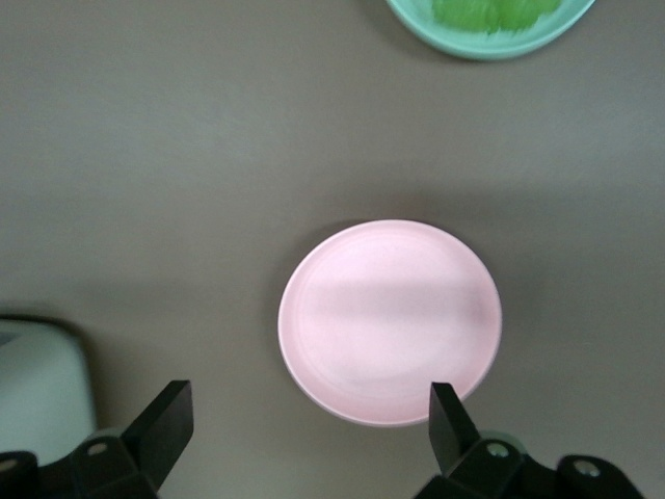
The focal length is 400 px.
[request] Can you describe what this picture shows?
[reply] A wrist-level view looks down on a grey surface with an empty pink plate, part of a mint-green dish holding something bright green, a pale rounded object at the left, and two black gripper fingers.
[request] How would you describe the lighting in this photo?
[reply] Dim and soft, with gentle shadows
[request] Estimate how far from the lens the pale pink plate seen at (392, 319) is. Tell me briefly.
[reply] Close to 38.2 centimetres.
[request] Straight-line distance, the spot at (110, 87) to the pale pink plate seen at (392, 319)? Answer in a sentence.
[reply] It's about 32.1 centimetres.
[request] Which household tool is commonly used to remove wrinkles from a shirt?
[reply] A clothes iron is commonly used to remove wrinkles from a shirt.
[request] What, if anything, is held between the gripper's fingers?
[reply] The gripper isn't holding anything; its fingers are open.
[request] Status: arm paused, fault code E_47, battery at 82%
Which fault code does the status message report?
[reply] The reported fault code is E_47.
